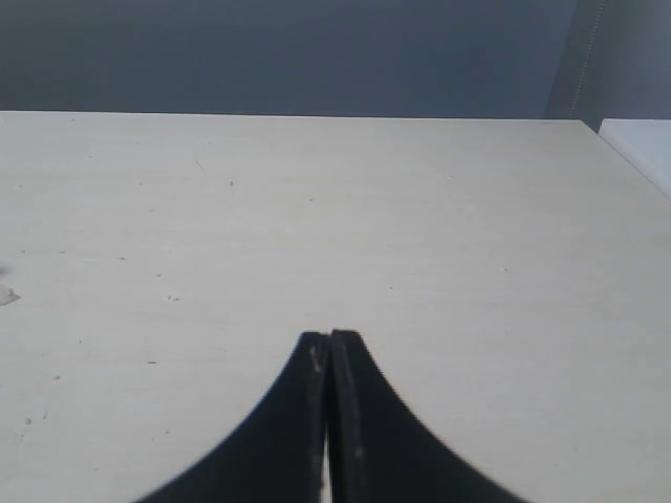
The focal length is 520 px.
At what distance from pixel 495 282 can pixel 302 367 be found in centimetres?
34.2

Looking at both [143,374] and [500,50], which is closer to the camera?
[143,374]

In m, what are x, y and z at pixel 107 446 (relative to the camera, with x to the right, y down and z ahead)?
(-0.124, 0.119, 0.285)

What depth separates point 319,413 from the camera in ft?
0.272

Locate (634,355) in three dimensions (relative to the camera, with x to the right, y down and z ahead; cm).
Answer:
(20.3, 8.5, 35.3)

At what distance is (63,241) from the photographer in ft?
1.428

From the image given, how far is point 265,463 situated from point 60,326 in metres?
0.342

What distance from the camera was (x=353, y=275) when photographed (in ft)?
1.352

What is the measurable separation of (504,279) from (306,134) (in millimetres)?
314

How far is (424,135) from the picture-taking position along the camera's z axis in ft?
2.086

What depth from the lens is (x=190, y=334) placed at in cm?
35.4

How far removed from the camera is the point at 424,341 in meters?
0.356

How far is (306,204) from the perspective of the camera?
1.626ft

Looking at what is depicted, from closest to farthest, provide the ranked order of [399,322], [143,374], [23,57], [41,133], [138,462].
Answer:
[138,462] → [143,374] → [399,322] → [41,133] → [23,57]

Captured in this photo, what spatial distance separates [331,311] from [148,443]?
0.147m

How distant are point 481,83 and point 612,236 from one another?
479mm

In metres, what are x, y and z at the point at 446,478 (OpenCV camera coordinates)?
(0.014, 0.031, 0.064)

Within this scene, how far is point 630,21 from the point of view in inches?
32.26

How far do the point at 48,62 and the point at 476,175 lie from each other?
26.28 inches

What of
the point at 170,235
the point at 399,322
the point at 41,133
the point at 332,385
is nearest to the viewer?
the point at 332,385

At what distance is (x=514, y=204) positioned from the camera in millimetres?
508

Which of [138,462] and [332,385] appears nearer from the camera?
[332,385]

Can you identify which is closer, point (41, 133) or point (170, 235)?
point (170, 235)
